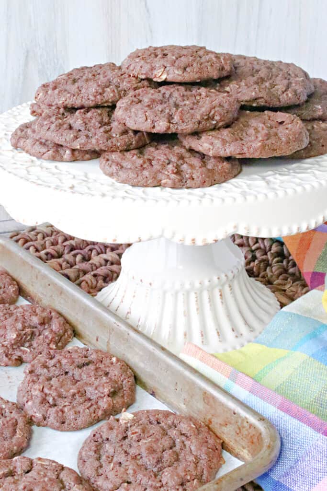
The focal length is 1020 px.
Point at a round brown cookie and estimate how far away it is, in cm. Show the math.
Location: (167, 167)
Edge pixels: (100, 164), (240, 169)
Size in pixels = sqrt((240 - 100)^2 + (169 - 164)^2) = 140 px
Physical size ≈ 7.9 cm
Distance = focal length * physical size / size in pixels = 1020 * 7.9 / 140 = 57.6 cm
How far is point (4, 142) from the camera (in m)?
0.646
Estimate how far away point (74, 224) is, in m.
0.575
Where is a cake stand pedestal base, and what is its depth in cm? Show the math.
Location: (190, 294)
Edge pixels: (104, 288), (276, 310)
Size in pixels = sqrt((276 - 104)^2 + (310 - 288)^2) = 173 px
Physical size ≈ 11.3 cm
Distance = focal length * physical size / size in pixels = 1020 * 11.3 / 173 = 66.6 cm
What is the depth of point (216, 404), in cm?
55.7
